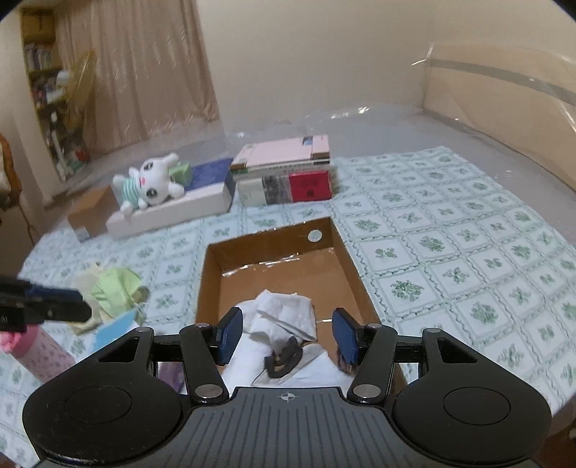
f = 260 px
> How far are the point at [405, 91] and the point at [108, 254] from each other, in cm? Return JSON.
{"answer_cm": 166.5}
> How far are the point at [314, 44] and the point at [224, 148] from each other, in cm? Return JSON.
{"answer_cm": 74.9}
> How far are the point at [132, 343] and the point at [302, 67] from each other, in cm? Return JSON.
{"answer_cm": 149.5}
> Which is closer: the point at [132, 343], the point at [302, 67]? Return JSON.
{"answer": "point at [132, 343]"}
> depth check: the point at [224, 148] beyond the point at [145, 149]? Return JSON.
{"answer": false}
